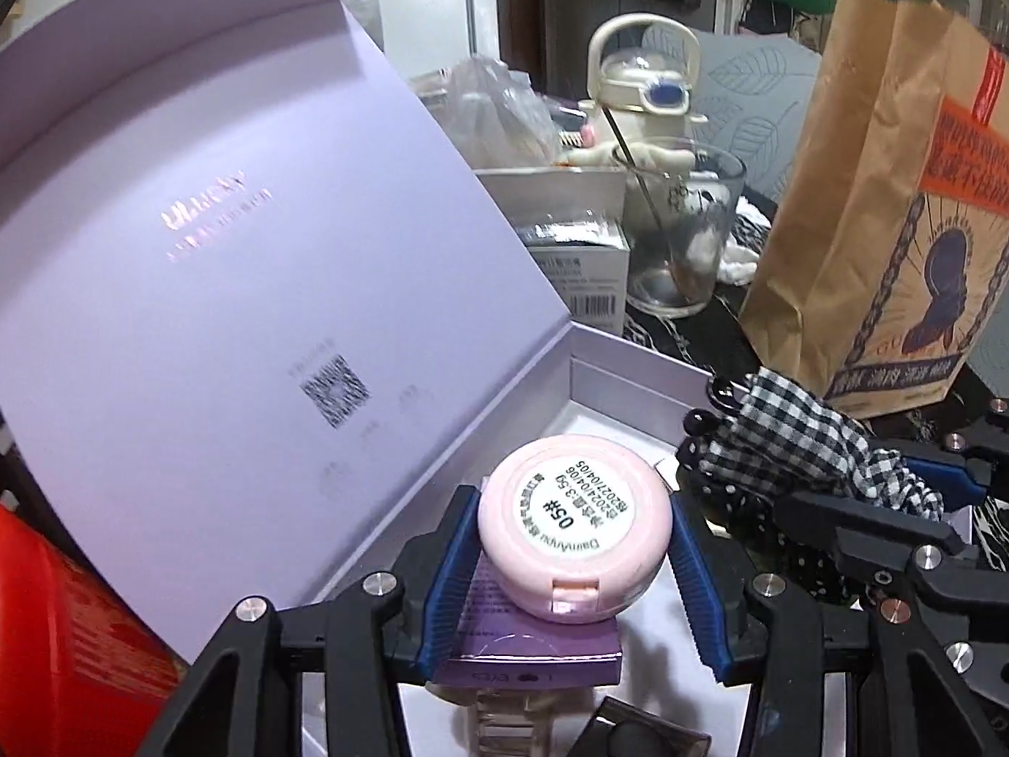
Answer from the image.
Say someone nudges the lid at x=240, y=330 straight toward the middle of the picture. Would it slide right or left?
right
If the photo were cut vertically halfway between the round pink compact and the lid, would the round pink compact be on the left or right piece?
right
